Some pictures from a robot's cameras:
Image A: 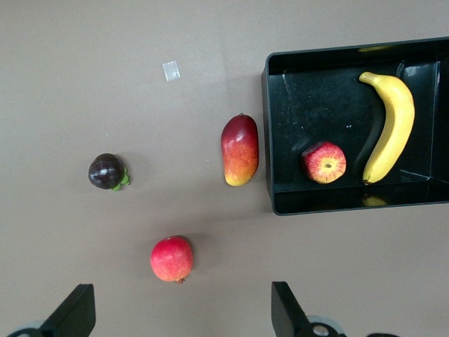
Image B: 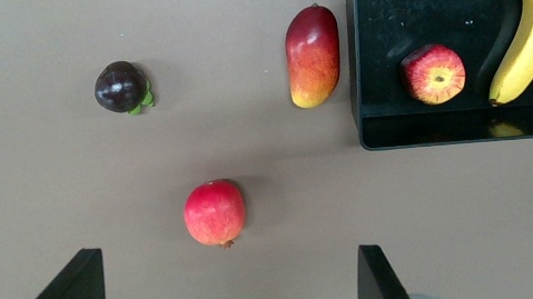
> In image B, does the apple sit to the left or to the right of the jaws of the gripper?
right
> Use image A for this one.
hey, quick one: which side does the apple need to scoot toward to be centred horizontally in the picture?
left
